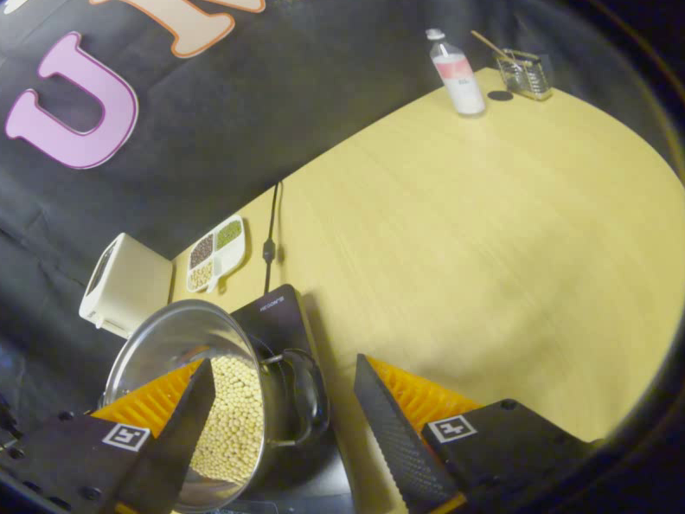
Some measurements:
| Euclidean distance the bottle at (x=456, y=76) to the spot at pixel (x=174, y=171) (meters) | 0.545 |
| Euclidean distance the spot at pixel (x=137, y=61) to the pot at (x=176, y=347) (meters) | 0.508 |
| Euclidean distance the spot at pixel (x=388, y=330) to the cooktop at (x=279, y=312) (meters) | 0.116 |
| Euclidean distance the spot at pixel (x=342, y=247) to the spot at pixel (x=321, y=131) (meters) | 0.291 |
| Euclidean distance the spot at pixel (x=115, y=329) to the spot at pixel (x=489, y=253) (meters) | 0.603 |
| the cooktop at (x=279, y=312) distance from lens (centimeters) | 28.1 |
